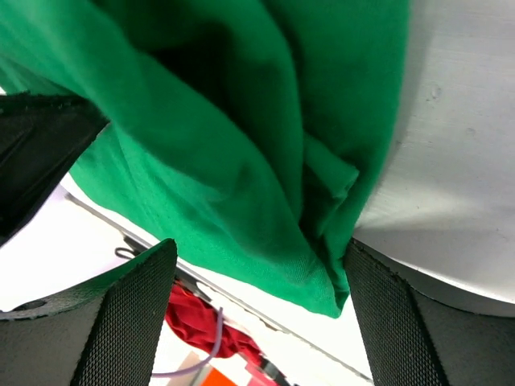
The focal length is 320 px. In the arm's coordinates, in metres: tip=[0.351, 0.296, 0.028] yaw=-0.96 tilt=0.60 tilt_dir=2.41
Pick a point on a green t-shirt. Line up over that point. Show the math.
Green t-shirt: pixel (306, 118)
Going straight down, the gripper lands at: (280, 209)
Error right in the picture ≈ 0.012 m
Error up in the picture ≈ 0.075 m
Picture right, in the arm's axes = (cos(yaw), sin(yaw)) = (cos(-0.96), sin(-0.96)) = (0.574, -0.819)
Picture up, in the arm's axes = (-sin(yaw), cos(yaw)) = (0.819, 0.574)
Move = error right * picture right + error up * picture up = 0.012 * (0.574, -0.819) + 0.075 * (0.819, 0.574) = (0.068, 0.033) m
Goal = tip + move = (0.351, 0.296) + (0.068, 0.033) = (0.419, 0.329) m
Length of the move = sqrt(0.068^2 + 0.033^2) = 0.076 m
Lined up before the move (within 0.02 m)? 0.076 >= 0.02, so no
